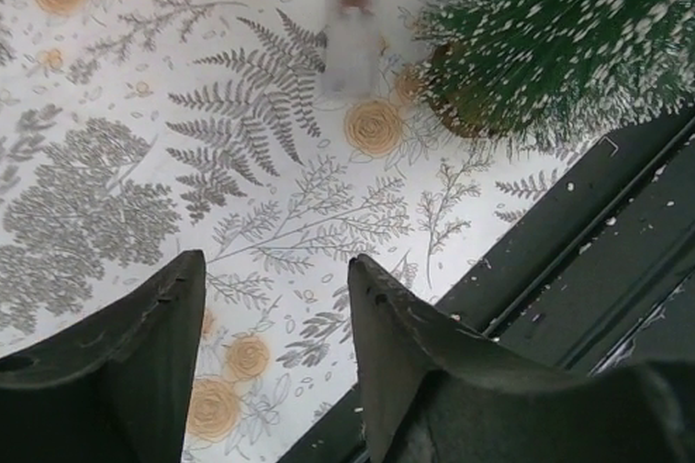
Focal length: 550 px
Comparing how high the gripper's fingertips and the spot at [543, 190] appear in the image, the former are lower.
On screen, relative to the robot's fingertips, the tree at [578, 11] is higher.
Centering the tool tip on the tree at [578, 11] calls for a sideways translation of 4.3 inches right.
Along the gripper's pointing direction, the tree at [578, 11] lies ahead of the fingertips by 3.8 inches.
